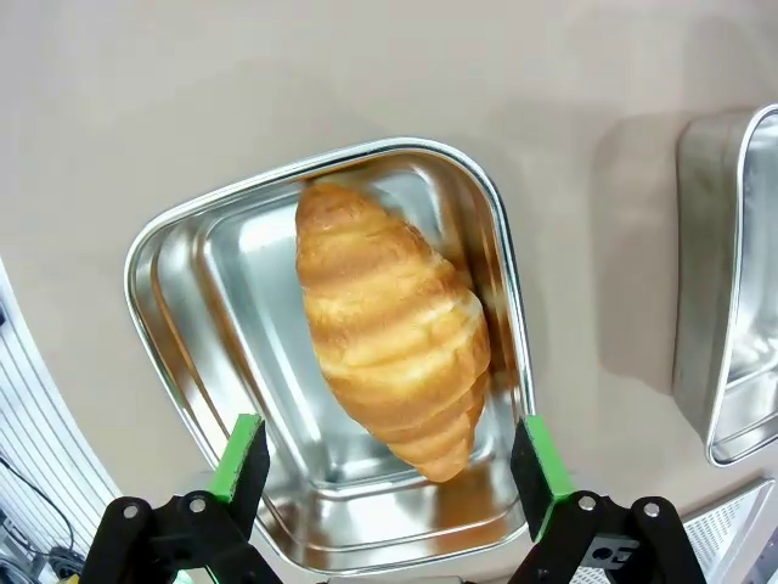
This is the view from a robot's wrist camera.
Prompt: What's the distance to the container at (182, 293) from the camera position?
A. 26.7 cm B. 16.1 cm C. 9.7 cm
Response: B.

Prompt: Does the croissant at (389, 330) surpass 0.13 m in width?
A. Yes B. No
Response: B.

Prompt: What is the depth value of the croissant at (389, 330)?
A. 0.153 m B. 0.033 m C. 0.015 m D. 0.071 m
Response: A.

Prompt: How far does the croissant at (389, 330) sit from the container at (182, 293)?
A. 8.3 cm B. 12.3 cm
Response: A.

